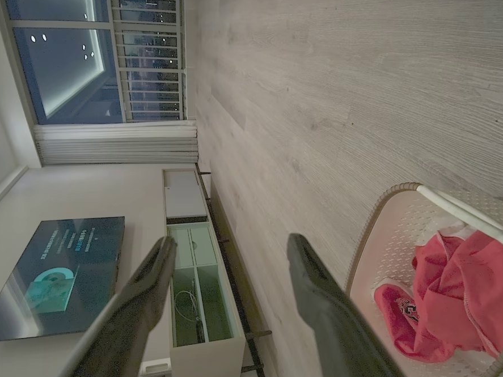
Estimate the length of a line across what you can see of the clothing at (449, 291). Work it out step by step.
True span ≈ 15.3 cm
Edges: (445, 236), (455, 349)
Apparent span = √((455 − 445)² + (349 − 236)²) = 113 px
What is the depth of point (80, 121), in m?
4.084
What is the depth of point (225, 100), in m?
2.145
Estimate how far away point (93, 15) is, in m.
3.576
